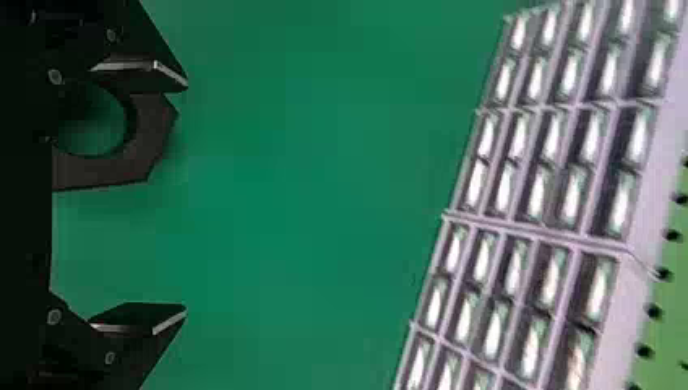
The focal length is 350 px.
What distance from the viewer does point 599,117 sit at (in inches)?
15.77

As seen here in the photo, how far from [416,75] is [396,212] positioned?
183mm

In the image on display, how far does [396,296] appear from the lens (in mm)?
483

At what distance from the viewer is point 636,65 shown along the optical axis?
0.392m

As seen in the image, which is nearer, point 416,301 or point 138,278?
point 138,278

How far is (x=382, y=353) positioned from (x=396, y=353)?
26 millimetres

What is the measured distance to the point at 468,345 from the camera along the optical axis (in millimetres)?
428

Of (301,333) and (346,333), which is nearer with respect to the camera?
(301,333)

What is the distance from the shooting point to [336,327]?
44.7 cm

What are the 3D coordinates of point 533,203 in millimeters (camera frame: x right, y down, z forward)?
(229, 7, 426)

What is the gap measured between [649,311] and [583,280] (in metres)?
0.161

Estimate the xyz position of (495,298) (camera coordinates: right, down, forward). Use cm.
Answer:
(18.1, 12.1, 42.2)

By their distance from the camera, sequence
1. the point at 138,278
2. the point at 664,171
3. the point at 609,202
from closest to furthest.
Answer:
the point at 138,278, the point at 609,202, the point at 664,171

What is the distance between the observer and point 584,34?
43.9 cm

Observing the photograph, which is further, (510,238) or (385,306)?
(385,306)

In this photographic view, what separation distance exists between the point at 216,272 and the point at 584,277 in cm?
39.0

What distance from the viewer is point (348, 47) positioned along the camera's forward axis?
16.38 inches

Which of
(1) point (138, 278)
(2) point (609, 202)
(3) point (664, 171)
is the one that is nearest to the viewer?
(1) point (138, 278)

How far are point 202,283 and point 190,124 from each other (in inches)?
6.55

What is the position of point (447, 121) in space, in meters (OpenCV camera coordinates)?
(0.144, -0.110, 0.497)

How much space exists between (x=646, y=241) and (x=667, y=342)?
129 mm

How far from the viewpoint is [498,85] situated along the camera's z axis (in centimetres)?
50.7

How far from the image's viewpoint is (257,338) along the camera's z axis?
1.321 ft
